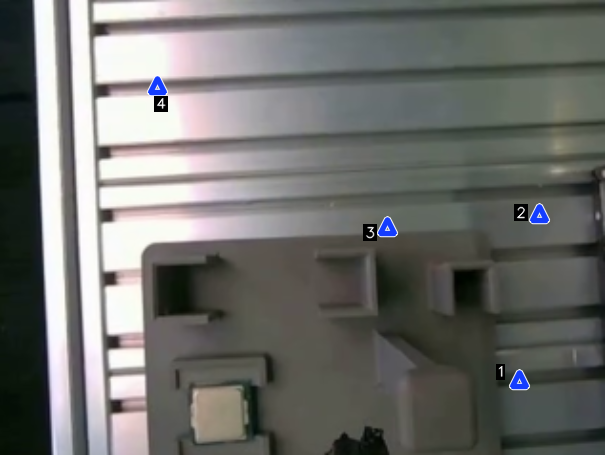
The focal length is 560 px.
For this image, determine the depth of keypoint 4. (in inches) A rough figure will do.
14
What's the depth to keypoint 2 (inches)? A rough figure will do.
14
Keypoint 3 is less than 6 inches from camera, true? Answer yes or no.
No.
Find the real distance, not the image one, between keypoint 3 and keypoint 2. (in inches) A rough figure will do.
4
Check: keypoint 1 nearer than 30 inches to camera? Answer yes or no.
Yes.
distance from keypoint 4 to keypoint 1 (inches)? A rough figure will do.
12
